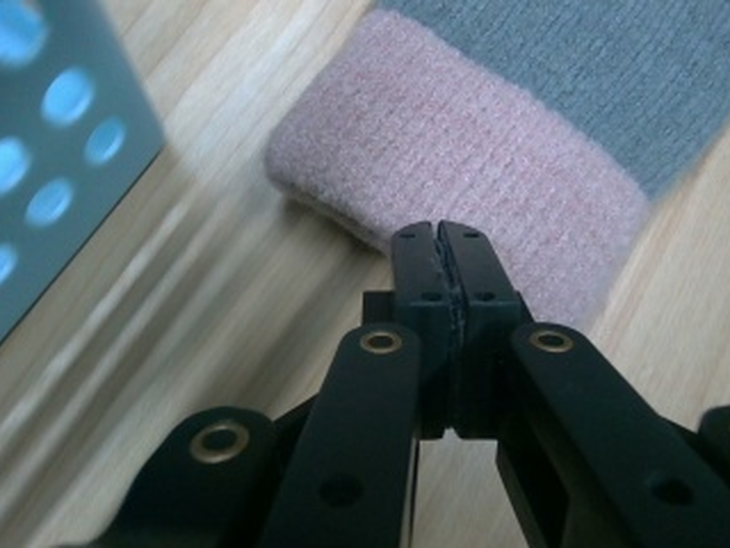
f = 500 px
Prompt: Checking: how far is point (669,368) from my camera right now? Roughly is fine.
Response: About 12 cm from the camera.

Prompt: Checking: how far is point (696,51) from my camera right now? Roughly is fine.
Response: About 14 cm from the camera.

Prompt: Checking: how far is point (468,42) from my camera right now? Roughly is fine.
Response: About 13 cm from the camera.

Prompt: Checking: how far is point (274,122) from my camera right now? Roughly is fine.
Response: About 13 cm from the camera.

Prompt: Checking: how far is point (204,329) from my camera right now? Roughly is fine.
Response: About 11 cm from the camera.

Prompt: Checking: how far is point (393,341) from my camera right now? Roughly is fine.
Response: About 8 cm from the camera.

